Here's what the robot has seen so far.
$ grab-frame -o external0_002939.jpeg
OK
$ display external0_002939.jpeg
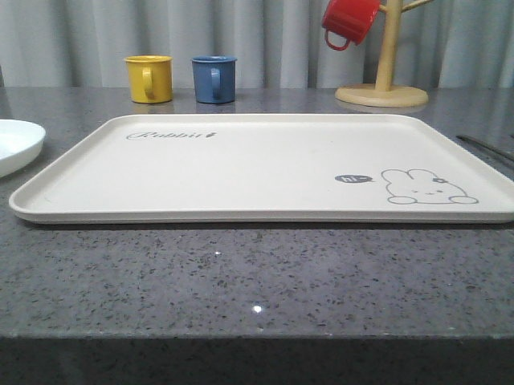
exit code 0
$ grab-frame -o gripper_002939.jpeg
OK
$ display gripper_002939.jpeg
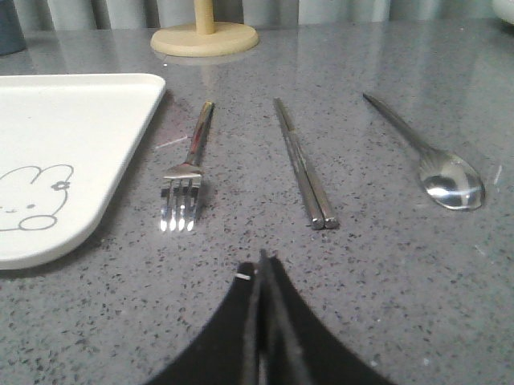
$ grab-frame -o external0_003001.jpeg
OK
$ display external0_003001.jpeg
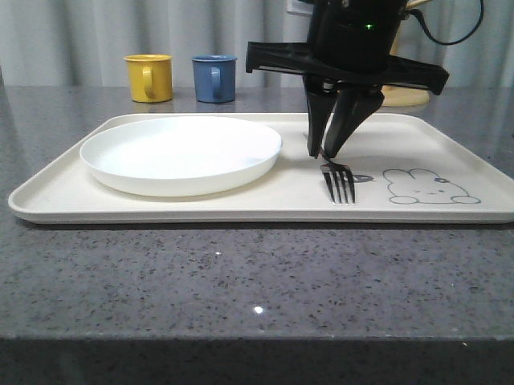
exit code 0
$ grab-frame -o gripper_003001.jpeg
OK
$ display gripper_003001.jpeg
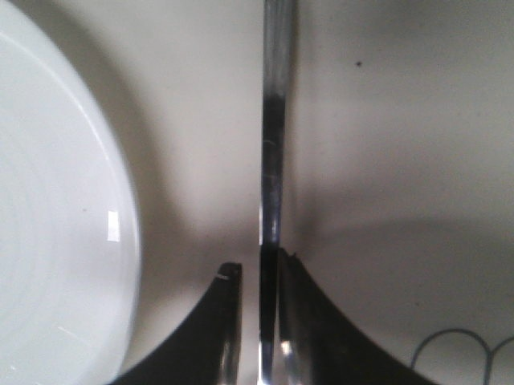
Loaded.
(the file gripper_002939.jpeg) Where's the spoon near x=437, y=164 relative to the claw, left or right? Right.
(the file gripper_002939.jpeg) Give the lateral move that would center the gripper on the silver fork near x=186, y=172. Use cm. 4.7 cm left.
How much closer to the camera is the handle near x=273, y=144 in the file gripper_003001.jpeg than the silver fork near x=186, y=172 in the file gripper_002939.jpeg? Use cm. 11.9 cm.
